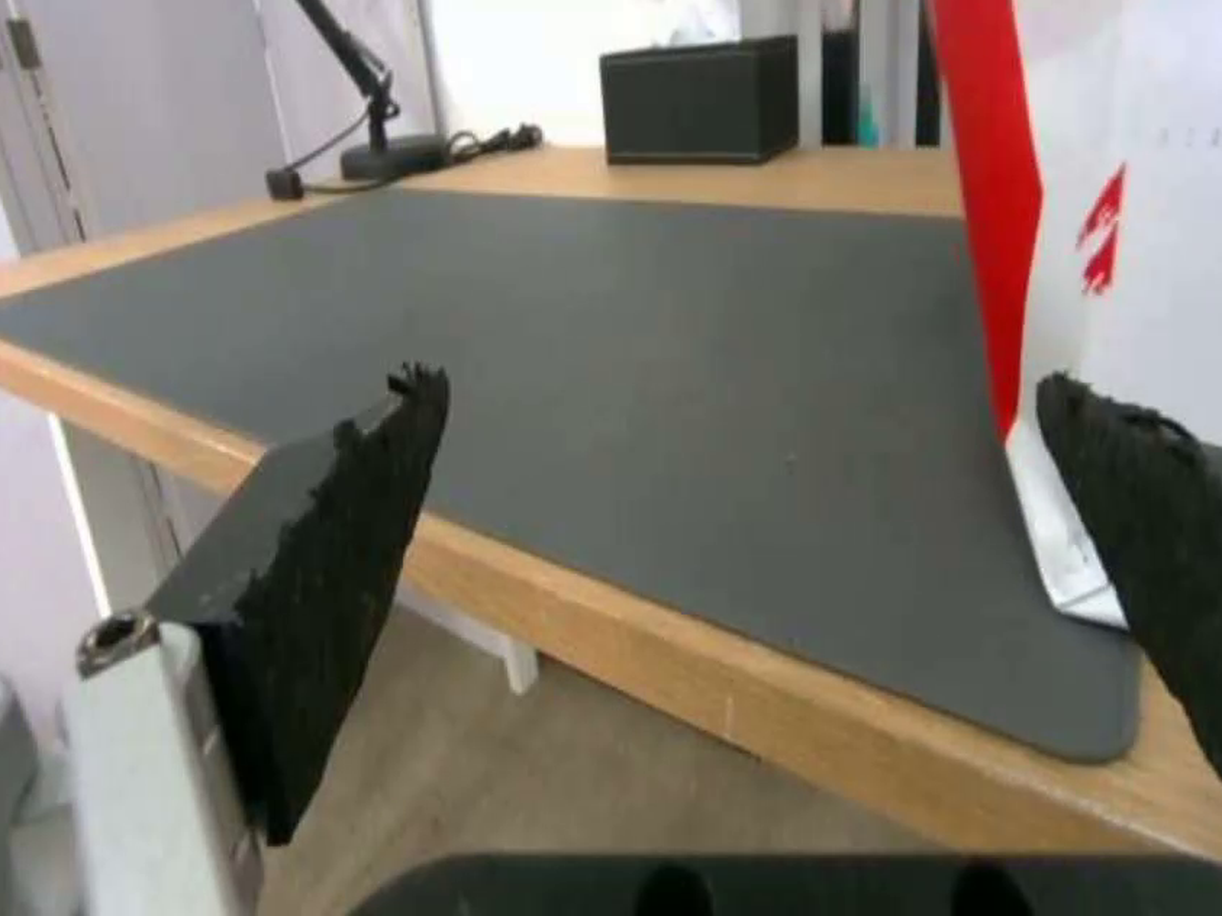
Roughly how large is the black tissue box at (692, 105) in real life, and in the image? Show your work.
Real size ≈ 22.6 cm
Edge pixels: (604, 112), (797, 97)
Apparent size = √((797 − 604)² + (112 − 97)²) = 194 px
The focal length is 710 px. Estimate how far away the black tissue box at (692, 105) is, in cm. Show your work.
Depth = focal length × real size ÷ apparent size = 710 × 22.6 ÷ 194 = 82.7 cm
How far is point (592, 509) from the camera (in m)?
0.29
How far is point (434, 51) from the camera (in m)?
1.14
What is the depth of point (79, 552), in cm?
95.5
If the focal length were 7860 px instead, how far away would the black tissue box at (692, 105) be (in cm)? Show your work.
Depth = focal length × real size ÷ apparent size = 7860 × 22.6 ÷ 194 = 915.6 cm
